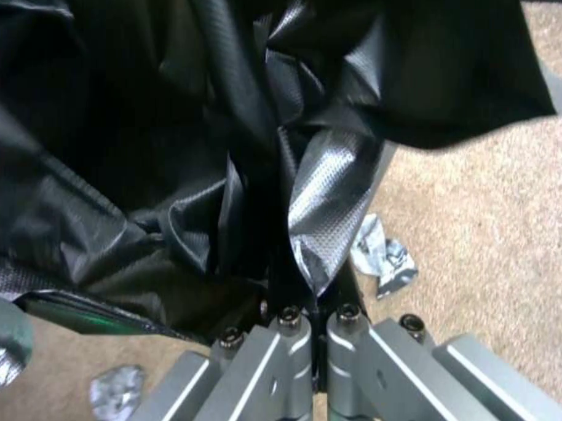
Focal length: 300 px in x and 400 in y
1. I'm trying to figure out how much farther back point column 539, row 17 is than point column 380, row 286. Any idea? Tell me briefly.
Something like 13.2 cm.
2. I'm trying to figure out how much farther back point column 548, row 47 is than point column 505, row 226. Any idea? Tell me briefly.
Something like 8.4 cm.
3. Estimate the camera's range to point column 492, row 337. Tell me briefly.
Looks like 33.4 cm.
4. Estimate the distance between the camera and point column 375, row 256. Tell me briefly.
Somewhere near 36.5 cm.
5. Estimate the camera's range to point column 387, row 298. Tell me briefly.
Somewhere near 35.2 cm.
